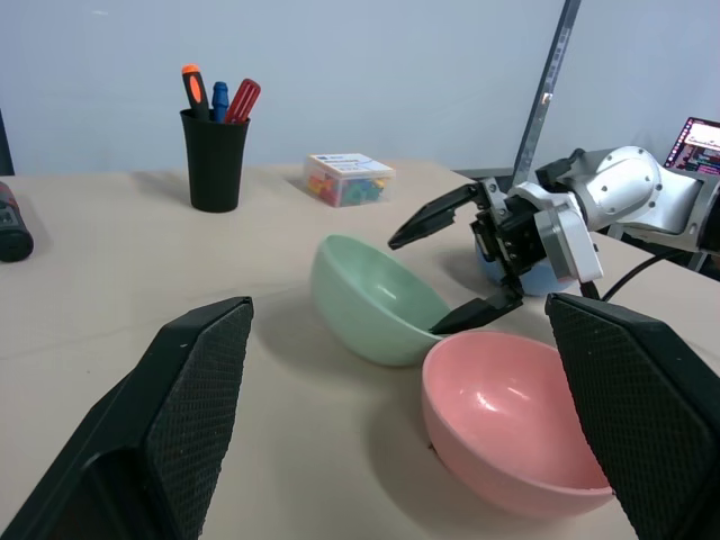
<question>How far away from the viewer does the spot at pixel x=584, y=397 sit?
[A] 9 cm [B] 6 cm</question>
<answer>A</answer>
<question>The spot at pixel x=663, y=422 and the spot at pixel x=236, y=348: how much farther off is the second one (centimetres)?</question>
<answer>3 cm.</answer>
<question>what is distance between the spot at pixel x=574, y=219 and the spot at pixel x=663, y=422
[A] 26 cm [B] 52 cm</question>
<answer>A</answer>
